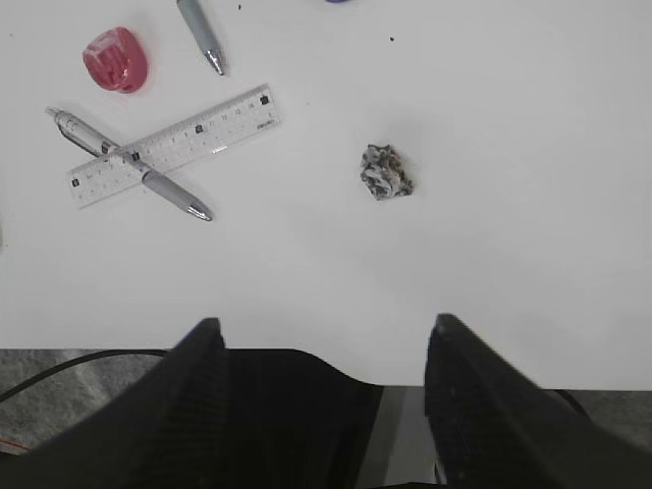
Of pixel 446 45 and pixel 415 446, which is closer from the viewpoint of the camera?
pixel 446 45

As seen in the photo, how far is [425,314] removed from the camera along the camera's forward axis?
0.325 metres

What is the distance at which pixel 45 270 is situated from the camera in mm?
390

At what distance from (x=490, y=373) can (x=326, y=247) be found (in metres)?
0.248

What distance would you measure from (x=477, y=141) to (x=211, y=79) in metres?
0.181

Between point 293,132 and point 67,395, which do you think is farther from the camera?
point 67,395

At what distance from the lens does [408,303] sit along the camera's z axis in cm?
32.7

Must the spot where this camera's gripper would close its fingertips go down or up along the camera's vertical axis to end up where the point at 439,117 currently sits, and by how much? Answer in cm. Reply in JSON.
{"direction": "up", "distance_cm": 9.2}

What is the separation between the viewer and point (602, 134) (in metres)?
0.289

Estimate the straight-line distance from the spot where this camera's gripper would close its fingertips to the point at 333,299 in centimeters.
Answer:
21.8

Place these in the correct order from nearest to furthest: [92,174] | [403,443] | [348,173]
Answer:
[348,173] < [92,174] < [403,443]

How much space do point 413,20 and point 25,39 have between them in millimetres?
285

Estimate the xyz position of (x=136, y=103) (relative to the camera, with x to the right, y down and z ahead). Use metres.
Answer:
(-0.137, -0.087, 0.358)

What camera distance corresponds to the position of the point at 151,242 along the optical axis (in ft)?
1.202

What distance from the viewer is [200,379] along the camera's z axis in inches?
3.71

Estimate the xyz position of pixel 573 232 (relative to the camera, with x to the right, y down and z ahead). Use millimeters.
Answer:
(145, 5, 299)

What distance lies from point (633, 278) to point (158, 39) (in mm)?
340

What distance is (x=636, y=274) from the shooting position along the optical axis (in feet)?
0.961

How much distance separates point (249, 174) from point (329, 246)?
7.4 centimetres

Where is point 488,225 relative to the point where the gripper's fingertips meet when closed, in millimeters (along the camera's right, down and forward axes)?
(100, -25, 189)

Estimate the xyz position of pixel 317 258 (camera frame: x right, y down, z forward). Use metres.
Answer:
(-0.007, 0.022, 0.338)

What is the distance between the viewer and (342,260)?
1.095 feet

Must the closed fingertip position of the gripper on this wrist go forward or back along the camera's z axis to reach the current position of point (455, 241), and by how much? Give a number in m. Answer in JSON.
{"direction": "forward", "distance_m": 0.194}

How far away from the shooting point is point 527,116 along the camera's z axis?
298 mm

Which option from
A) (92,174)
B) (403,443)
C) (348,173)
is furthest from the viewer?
(403,443)

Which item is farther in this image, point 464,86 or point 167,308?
point 167,308

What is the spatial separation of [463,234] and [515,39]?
0.119 meters
